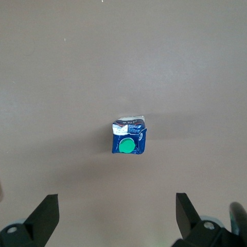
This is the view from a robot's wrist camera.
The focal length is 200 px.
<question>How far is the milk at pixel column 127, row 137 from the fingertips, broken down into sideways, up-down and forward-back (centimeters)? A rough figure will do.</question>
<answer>Right 1 centimeter / up 0 centimeters / forward 26 centimeters</answer>
